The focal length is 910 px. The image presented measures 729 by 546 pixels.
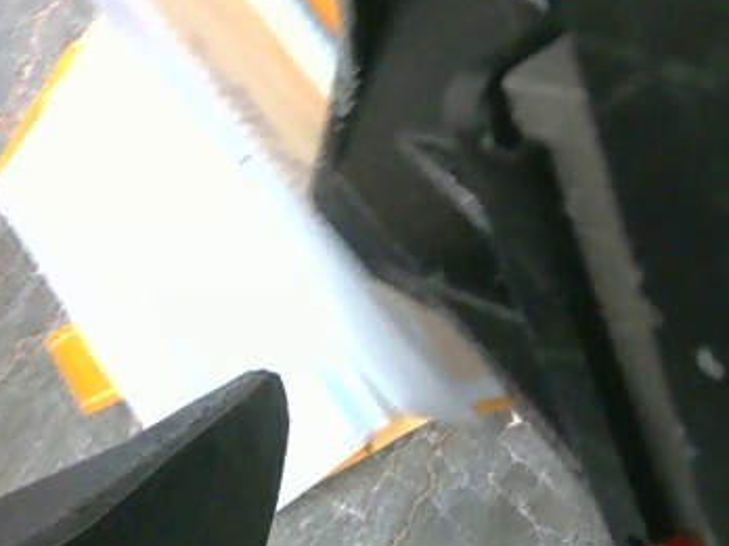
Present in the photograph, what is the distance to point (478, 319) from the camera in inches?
3.97

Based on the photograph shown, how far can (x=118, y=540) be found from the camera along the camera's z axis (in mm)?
98

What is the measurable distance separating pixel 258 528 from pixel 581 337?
0.354ft

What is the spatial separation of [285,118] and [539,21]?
94mm

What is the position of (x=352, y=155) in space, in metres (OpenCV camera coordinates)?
(-0.001, -0.014, 0.108)

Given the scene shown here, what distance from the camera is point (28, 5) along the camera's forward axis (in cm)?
32.5

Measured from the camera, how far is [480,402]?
14.8cm

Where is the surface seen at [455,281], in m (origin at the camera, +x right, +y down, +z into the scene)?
(0.011, 0.001, 0.104)

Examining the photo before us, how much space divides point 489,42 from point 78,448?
217 mm

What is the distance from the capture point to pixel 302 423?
202 millimetres

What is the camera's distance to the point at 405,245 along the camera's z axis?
0.111 m

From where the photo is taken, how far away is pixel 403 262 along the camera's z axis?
0.113 m

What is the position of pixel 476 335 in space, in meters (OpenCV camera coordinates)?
(0.013, 0.007, 0.102)

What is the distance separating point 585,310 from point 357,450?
0.542 feet

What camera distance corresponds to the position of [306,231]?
6.20 inches

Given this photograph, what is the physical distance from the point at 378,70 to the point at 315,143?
37 millimetres

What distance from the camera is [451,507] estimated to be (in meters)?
0.192
